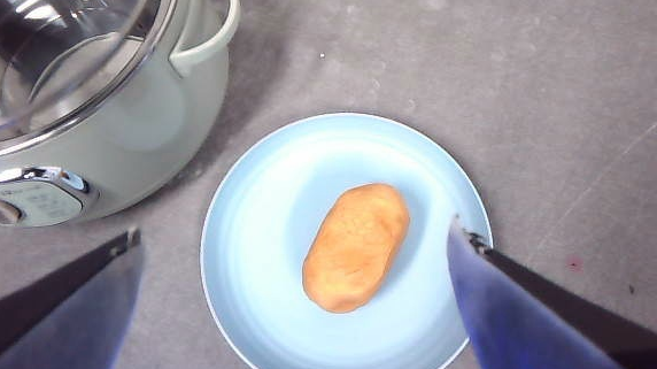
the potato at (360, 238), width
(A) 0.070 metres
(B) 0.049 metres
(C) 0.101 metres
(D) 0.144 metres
(B)
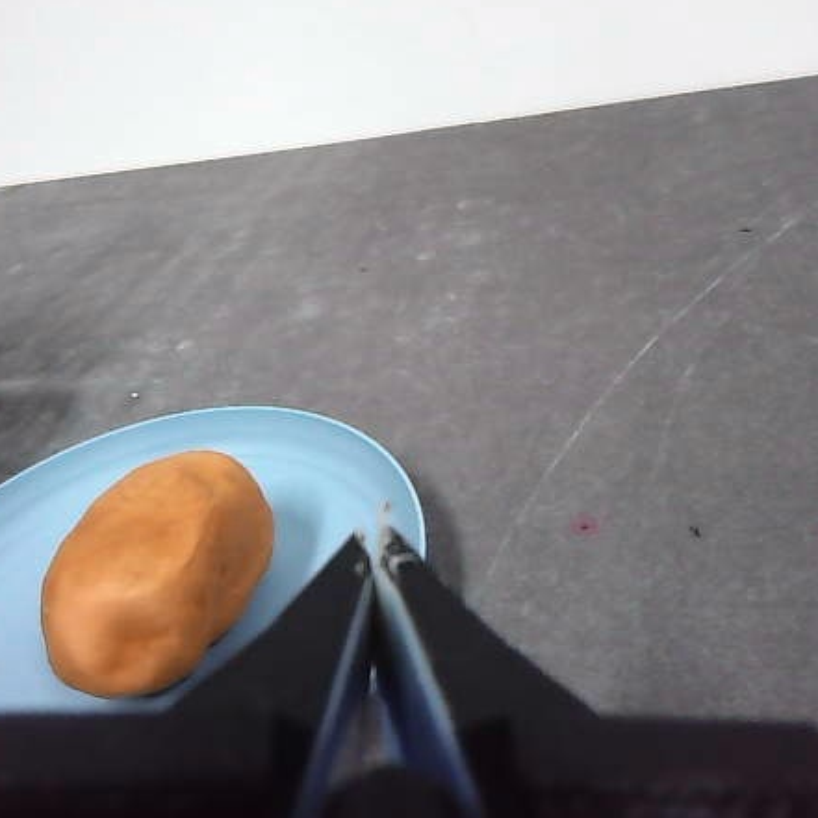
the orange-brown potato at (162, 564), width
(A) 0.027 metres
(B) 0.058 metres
(B)
